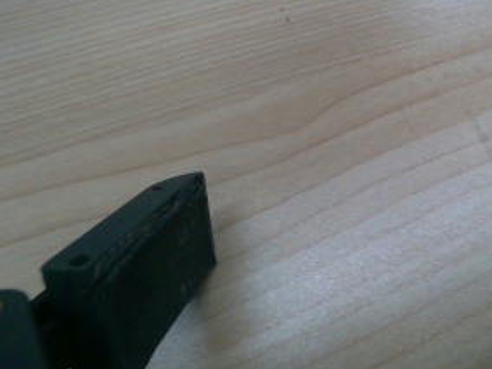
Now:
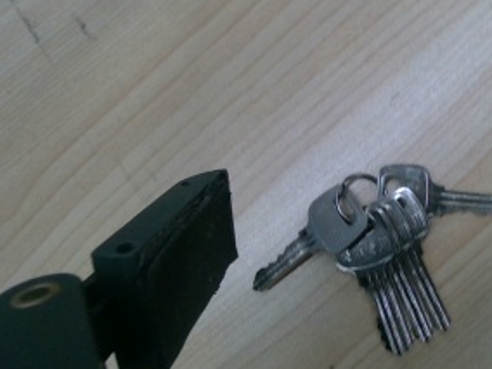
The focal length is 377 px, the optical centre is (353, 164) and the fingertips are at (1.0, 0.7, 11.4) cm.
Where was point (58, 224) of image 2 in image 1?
[361, 162]
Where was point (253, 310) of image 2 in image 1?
out of view
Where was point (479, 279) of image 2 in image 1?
out of view
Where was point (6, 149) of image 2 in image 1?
[311, 52]
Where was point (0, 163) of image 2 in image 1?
[299, 64]
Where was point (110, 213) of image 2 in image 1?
[446, 175]
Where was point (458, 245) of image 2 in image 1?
out of view
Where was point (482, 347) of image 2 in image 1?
out of view
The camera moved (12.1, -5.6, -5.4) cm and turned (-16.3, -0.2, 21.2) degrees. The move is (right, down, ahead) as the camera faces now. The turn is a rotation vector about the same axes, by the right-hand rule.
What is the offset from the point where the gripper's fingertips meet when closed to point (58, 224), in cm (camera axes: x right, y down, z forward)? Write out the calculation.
Match in image 1: (361, 162)
Lens distortion: small
Corrected for the turn = (361, 162) rotated by (16.3, 0.2, -21.2) degrees = (341, 51)
Parallax in x = 341 − 58 = 283 px
Pixels from centre = 341 − 353 = -12 px
Depth = (focal length × move right − pixels from centre × move ahead) / parallax = (377 × 12.1 − (-12) × (-5.4)) / 283 = (4561.7 − 64.8) / 283 = 4496.9 / 283 = 15.9 cm
Right of the camera ≈ -12.6 cm
Down from the camera ≈ 2.5 cm
From the fingertips = (right, down, depth) − fingertips = (-12.6, 2.5, 15.9) − (1.0, 0.7, 11.4) = (-13.6, 1.8, 4.5) cm
Between the fingers? no
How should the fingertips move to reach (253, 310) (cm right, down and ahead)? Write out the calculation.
Match in image 1: out of view, so can't triangulate
Depth ≈ 14.2 cm
Right of the camera = (x − centre x) × depth / focal length = (253 − 353) × 14.2 / 377 = -3.8 cm
Down from the camera = (y − centre y) × depth / focal length = (310 − 164) × 14.2 / 377 = 5.5 cm
From the fingertips = (right, down, depth) − fingertips = (-3.8, 5.5, 14.2) − (1.0, 0.7, 11.4) = (-4.8, 4.8, 2.8) cm
Between the fingers? no
